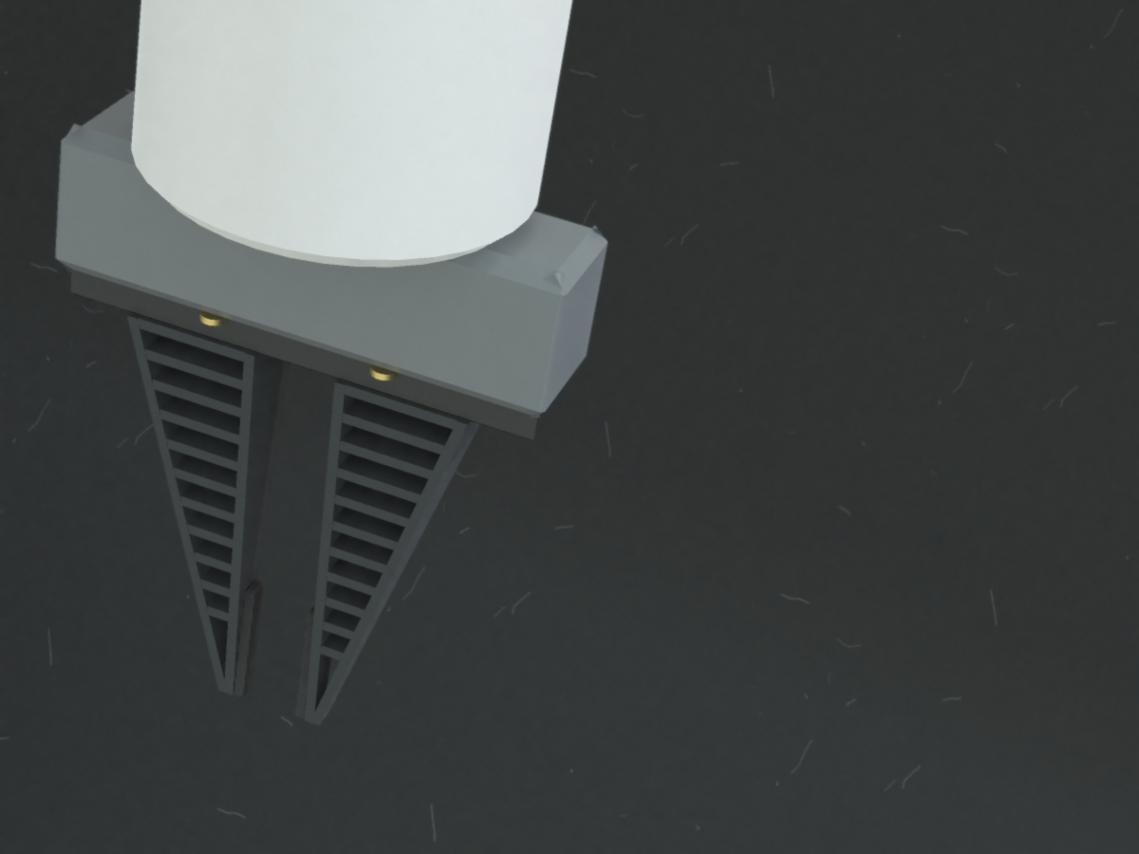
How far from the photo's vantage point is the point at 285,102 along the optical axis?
0.36 m

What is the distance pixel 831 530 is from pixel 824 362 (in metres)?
0.11

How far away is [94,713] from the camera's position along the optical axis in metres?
1.44

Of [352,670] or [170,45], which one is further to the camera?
[352,670]

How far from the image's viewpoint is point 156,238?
41.3 cm

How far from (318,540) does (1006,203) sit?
0.50 metres

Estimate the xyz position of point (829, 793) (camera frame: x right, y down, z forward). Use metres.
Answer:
(0.162, 0.228, 1.431)

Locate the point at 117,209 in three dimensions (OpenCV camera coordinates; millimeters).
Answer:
(-81, -39, 413)

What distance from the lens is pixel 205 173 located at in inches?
14.82

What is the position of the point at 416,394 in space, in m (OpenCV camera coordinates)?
(-0.028, -0.006, 0.415)

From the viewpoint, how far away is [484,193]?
383 millimetres

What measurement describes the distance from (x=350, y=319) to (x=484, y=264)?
0.03 metres

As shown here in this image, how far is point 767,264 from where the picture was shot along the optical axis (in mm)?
1504

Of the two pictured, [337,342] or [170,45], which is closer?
[170,45]

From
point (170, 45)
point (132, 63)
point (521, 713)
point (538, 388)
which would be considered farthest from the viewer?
point (132, 63)

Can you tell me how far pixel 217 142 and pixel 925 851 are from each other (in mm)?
1129

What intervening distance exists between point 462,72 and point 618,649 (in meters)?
1.10

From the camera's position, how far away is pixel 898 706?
1442 mm

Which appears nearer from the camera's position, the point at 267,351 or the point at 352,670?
the point at 267,351

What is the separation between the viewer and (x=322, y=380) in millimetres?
1489

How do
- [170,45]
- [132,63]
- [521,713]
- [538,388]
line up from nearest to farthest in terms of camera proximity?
[170,45]
[538,388]
[521,713]
[132,63]

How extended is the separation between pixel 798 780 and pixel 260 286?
1070 mm

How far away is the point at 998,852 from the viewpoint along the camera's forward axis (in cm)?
142.2
